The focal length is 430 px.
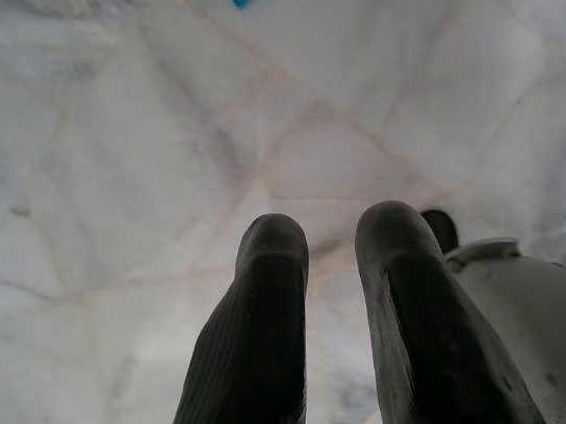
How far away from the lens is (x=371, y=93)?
0.62m

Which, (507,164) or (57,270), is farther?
(57,270)

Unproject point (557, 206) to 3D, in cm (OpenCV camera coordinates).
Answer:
(39.3, -0.8, 58.6)

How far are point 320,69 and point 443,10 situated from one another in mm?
193

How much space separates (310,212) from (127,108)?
0.34 m

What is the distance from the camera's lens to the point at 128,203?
27.75 inches

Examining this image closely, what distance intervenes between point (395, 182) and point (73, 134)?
1.725 feet

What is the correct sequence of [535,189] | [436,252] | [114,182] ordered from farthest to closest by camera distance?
[114,182], [535,189], [436,252]

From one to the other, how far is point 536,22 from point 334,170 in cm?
35.1

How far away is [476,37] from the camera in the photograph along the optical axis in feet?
1.93

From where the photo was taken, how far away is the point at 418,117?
0.61 metres

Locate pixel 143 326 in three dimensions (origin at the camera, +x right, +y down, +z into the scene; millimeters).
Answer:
(-234, 193, 720)

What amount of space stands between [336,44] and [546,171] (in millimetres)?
356

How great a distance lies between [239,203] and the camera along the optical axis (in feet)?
2.20

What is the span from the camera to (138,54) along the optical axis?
2.225 feet

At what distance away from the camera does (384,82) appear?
61.5 centimetres

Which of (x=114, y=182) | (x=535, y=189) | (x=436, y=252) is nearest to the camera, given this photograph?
(x=436, y=252)

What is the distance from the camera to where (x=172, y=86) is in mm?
672

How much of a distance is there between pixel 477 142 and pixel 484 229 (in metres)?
0.13

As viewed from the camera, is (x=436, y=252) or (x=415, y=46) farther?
(x=415, y=46)

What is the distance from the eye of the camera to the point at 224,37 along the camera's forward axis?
652 mm

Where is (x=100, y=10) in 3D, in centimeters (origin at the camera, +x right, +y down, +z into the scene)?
(-29.0, -32.0, 68.6)
